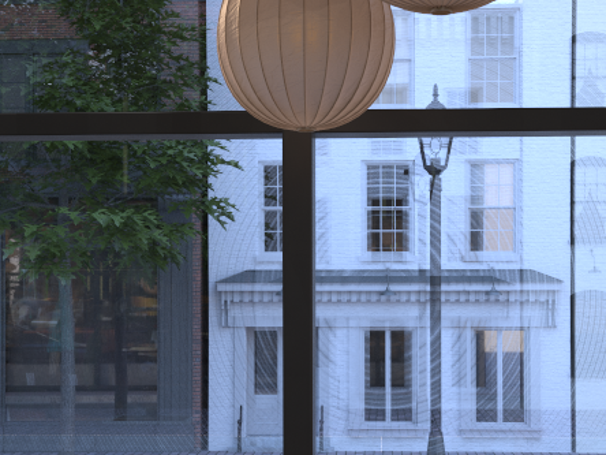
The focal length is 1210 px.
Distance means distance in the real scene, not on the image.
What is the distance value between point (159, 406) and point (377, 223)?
3.30ft

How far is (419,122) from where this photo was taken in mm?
4103

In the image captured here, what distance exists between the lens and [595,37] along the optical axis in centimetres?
423

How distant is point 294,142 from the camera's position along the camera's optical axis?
4.08 metres

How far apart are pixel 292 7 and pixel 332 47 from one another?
5.3 inches

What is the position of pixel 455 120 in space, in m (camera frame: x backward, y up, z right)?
(-4.10, 0.36, 0.51)

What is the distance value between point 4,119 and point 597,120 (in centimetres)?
201

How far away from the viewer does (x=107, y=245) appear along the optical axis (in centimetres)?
431

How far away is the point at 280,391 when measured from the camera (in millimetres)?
4237

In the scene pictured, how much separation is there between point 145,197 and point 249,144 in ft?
1.36

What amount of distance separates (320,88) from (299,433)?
1442mm

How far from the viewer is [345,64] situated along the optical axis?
9.87 feet

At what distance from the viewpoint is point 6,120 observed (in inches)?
165

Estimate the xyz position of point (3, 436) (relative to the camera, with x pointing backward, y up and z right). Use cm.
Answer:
(-429, -74, -107)

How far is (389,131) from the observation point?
411 cm

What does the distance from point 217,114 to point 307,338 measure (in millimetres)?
822

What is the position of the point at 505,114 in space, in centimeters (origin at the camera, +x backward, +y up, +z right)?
(-409, 38, 68)

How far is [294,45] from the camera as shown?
2.98m
